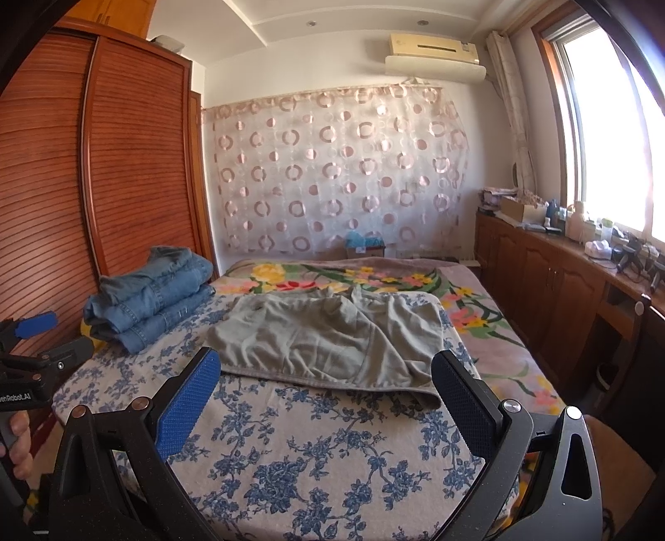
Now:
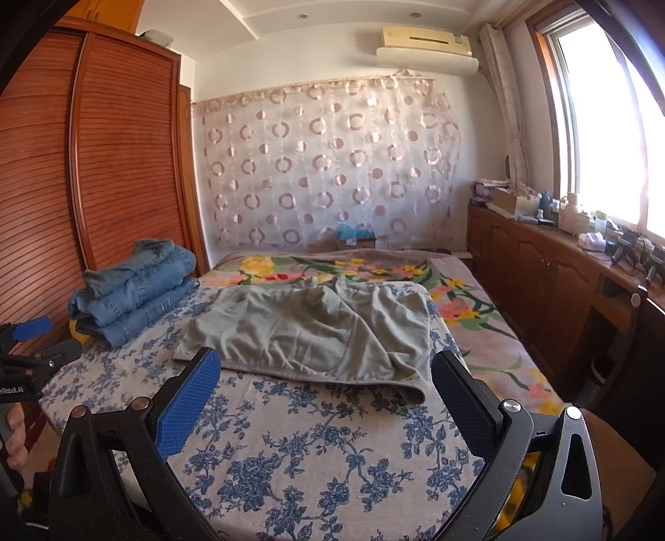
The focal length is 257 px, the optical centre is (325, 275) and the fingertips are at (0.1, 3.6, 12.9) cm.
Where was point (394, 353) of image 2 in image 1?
[410, 361]
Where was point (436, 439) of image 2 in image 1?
[451, 441]
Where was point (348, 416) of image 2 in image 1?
[368, 421]
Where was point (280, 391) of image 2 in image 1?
[302, 398]
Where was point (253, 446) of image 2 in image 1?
[278, 451]
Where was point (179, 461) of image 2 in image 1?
[204, 466]
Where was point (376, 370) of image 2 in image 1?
[394, 377]
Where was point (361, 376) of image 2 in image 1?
[380, 384]
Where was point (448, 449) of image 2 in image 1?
[463, 451]
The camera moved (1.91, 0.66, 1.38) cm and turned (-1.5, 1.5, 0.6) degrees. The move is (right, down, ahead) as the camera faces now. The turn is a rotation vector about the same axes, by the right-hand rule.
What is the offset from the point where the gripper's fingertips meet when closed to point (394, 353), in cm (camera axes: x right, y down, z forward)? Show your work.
Match in image 1: (410, 361)
Lens distortion: small
Without the rotation = (410, 361) rotated by (1.5, -1.5, -0.6) degrees = (403, 352)
Parallax in x = 403 - 394 = 9 px, too small to triangulate
Depth ≈ 30.1 cm
Right of the camera ≈ 8.5 cm
Down from the camera ≈ 9.6 cm
Offset = (right, down, depth) - fingertips = (8.5, 9.6, 30.1) - (0.1, 3.6, 12.9) = (8.4, 6.0, 17.2) cm
Between the fingers? no
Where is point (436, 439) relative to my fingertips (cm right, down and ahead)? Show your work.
Match in image 1: (451, 441)
Lens distortion: too large to triangulate
Depth ≈ 19.6 cm
Right of the camera ≈ 10.8 cm
Down from the camera ≈ 15.9 cm
Offset = (right, down, depth) - fingertips = (10.8, 15.9, 19.6) - (0.1, 3.6, 12.9) = (10.7, 12.3, 6.7) cm
Between the fingers? no
